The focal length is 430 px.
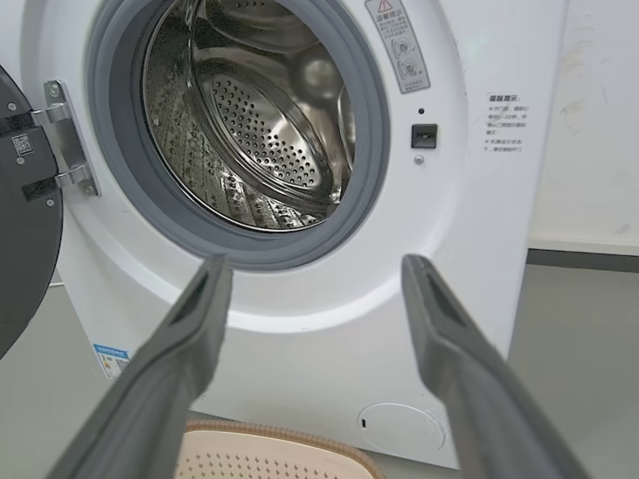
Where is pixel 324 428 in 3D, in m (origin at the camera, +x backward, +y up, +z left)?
(-0.626, -0.276, -0.006)

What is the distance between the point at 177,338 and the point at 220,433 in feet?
1.702

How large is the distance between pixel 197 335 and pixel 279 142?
0.801 m

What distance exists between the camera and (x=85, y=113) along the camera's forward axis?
0.499 m

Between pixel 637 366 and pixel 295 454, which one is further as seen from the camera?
pixel 637 366

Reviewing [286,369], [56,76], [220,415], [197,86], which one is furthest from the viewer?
[197,86]

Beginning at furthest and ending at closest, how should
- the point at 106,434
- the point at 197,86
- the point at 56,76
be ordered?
the point at 197,86, the point at 56,76, the point at 106,434

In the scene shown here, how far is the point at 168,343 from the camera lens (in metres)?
0.084

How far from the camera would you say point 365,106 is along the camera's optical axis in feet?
1.307

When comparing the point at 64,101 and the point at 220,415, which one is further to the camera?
the point at 220,415

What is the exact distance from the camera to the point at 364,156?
42.2cm

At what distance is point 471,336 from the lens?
0.085 meters

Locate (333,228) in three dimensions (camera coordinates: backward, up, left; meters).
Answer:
(-0.470, 0.012, -0.014)

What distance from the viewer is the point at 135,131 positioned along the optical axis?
0.535 m

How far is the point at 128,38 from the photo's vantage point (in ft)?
1.485

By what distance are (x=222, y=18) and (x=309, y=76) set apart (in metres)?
0.191

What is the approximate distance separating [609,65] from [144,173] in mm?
852

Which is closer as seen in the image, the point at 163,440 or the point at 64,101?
the point at 163,440

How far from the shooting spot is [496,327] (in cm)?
45.2

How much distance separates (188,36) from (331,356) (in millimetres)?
640

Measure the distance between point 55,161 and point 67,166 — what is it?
2.2 cm

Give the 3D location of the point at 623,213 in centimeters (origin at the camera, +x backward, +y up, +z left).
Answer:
(-93.1, 5.5, -65.1)

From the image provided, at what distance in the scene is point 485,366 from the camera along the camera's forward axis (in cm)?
7.9
